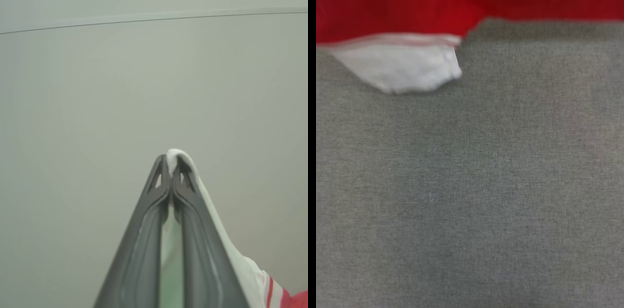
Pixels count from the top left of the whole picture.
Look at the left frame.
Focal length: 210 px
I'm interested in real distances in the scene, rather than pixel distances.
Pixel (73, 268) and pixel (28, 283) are eighty-three millimetres apart.
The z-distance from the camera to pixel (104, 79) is three hundred fifty-two millimetres.
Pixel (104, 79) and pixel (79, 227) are two hundred sixty-seven millimetres apart.
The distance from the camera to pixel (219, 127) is three hundred eighty-one millimetres.
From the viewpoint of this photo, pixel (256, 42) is four hundred twelve millimetres away.
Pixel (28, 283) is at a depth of three hundred seventy-nine millimetres.
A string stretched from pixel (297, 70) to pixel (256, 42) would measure one hundred eleven millimetres.
